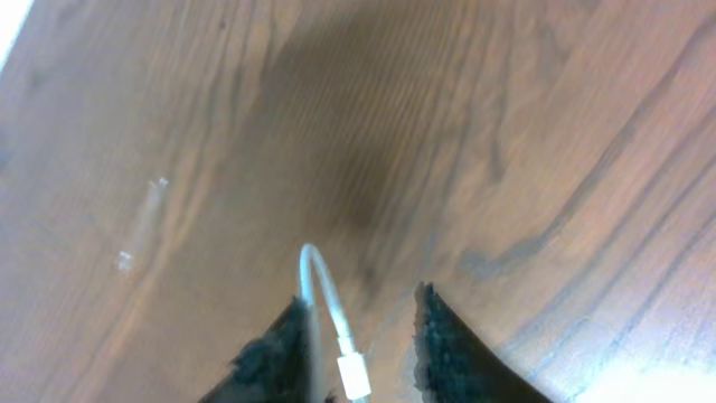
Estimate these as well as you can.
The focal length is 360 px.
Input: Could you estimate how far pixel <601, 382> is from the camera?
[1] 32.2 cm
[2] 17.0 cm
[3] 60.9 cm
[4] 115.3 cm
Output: 2
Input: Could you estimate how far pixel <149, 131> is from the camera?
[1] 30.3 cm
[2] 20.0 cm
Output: 1
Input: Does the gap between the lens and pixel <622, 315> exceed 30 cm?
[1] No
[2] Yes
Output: 1
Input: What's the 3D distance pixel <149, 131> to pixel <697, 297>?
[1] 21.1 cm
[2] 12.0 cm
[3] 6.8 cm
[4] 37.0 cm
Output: 4
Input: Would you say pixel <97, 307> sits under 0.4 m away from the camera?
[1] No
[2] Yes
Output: 2
